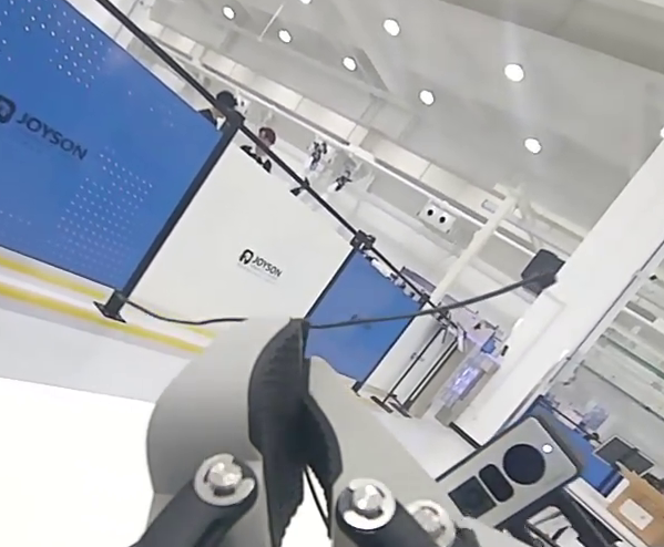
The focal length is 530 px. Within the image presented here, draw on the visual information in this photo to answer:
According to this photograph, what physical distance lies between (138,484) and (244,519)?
1.486 feet

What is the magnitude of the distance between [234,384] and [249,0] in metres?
7.030

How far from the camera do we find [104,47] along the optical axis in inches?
73.96

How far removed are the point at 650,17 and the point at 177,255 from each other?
4.643 meters

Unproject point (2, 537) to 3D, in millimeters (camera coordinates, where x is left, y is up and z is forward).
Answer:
(221, -175, 315)

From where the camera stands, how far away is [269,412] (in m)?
0.105

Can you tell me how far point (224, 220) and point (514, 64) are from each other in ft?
13.987

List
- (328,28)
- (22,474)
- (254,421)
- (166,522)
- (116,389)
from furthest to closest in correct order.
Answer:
(328,28)
(116,389)
(22,474)
(254,421)
(166,522)

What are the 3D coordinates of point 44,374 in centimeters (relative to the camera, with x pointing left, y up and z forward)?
(98.5, -33.9, 171.9)

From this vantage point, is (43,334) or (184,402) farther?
(43,334)

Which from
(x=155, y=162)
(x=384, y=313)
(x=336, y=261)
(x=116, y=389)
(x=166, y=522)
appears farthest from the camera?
(x=384, y=313)

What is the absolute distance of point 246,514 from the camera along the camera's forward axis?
0.080m

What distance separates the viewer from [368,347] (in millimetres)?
4347

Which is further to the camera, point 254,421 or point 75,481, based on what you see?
point 75,481

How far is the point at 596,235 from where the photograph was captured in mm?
4876

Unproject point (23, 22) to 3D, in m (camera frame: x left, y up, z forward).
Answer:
(0.944, 0.770, 1.660)

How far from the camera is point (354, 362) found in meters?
4.327

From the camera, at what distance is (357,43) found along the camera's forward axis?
6.339 metres

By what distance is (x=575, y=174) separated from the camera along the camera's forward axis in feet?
19.861

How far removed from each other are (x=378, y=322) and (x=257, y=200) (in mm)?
1757

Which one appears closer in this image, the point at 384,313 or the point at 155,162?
the point at 155,162

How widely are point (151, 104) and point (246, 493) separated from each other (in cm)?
224.7

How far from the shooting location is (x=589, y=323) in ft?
15.343
